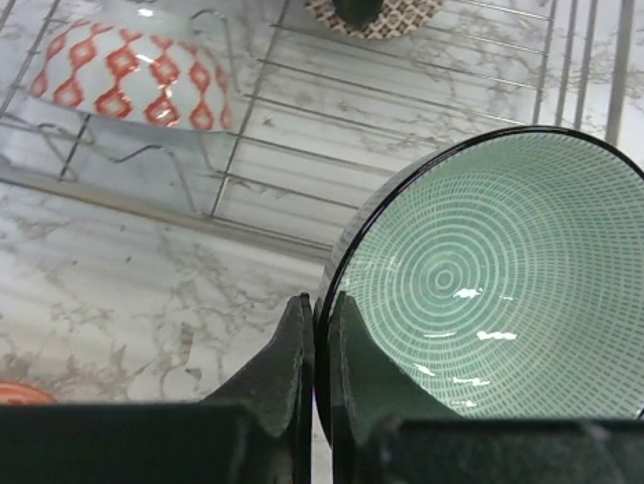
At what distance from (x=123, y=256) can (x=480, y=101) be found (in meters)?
0.279

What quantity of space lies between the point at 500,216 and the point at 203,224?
0.830 ft

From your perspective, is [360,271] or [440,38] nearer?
[360,271]

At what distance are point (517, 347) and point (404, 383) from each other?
0.100m

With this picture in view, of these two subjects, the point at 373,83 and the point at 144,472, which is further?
the point at 373,83

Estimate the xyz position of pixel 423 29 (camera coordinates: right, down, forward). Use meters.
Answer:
(0.079, -0.165, 0.419)

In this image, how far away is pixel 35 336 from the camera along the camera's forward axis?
35.8 cm

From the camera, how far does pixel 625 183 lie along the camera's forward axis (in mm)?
146

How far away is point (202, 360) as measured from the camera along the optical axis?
1.154ft

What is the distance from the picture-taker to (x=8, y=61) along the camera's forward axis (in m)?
0.419

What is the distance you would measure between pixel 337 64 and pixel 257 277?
174 mm

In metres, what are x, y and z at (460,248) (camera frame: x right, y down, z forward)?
(0.043, 0.002, 0.168)

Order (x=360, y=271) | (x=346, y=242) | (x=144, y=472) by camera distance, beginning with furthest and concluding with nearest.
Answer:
(x=360, y=271), (x=346, y=242), (x=144, y=472)

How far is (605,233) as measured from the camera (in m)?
0.159

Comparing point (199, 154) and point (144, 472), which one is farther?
point (199, 154)

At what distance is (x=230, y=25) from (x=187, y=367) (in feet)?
0.854

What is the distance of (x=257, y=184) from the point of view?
0.384 m

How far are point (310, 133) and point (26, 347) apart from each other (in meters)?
0.240

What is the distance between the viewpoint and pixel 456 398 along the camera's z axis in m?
0.170

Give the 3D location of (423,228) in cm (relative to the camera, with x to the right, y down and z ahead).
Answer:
(3.0, -0.4, 16.2)

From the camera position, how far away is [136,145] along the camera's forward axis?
1.298ft

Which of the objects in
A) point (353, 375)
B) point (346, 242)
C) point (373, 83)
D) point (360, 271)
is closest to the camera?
point (353, 375)

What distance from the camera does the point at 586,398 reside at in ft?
0.541
